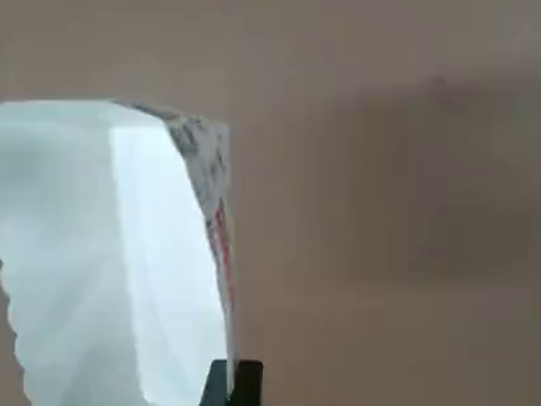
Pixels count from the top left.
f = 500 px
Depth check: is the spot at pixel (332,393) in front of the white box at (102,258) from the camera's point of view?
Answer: no
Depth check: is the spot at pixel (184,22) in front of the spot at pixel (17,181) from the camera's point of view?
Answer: no
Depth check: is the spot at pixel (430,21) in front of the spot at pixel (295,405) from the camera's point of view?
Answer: yes
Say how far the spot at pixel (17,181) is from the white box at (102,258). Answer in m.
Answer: 0.043
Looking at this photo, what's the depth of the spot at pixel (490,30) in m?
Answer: 0.318
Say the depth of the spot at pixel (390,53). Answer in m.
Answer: 0.331
